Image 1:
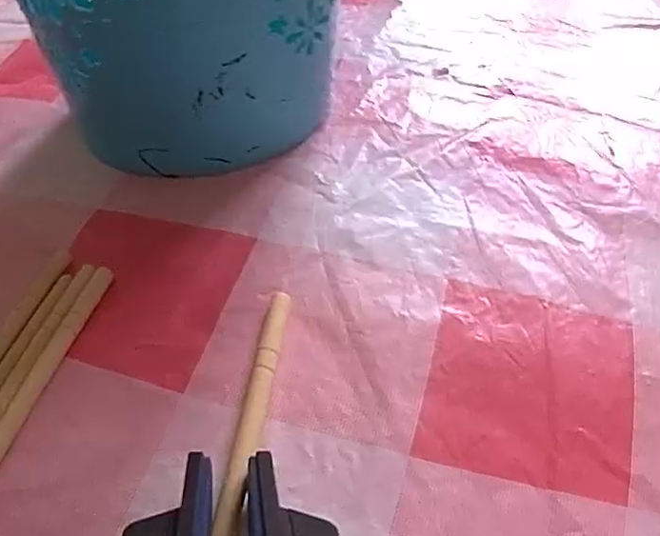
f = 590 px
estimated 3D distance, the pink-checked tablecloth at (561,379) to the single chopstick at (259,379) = 7.8 cm
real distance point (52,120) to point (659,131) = 25.1 cm
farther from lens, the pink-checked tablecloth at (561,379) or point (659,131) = point (659,131)
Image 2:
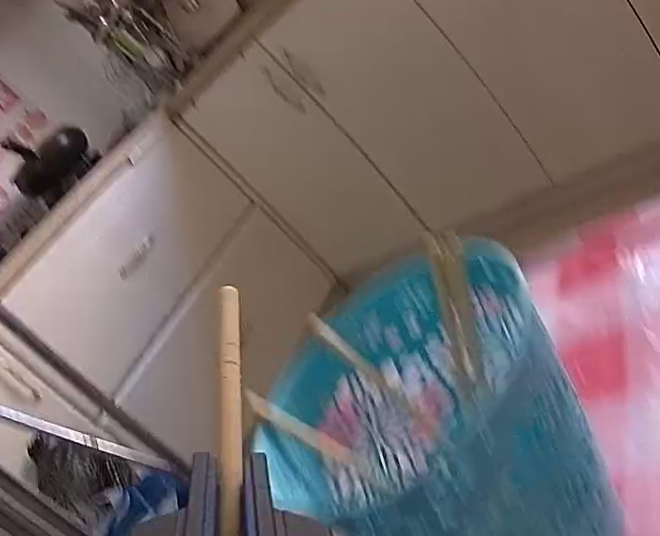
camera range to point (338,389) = 27.7 cm
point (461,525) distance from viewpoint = 18.7 cm
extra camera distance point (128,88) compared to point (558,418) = 181.5 cm
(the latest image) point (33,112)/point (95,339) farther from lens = point (33,112)
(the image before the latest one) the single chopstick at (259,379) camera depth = 14.2 cm
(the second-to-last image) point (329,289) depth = 16.1 cm
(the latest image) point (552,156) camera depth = 121.8 cm
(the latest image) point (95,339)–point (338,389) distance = 106.9 cm
